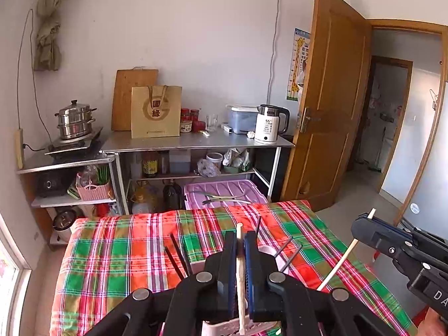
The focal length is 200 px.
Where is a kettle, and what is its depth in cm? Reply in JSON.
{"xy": [267, 127], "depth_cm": 121.7}
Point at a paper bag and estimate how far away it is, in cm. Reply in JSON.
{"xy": [156, 106], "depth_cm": 106.9}
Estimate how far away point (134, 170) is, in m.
1.304
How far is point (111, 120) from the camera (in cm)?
119.5
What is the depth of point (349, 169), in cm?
313.6
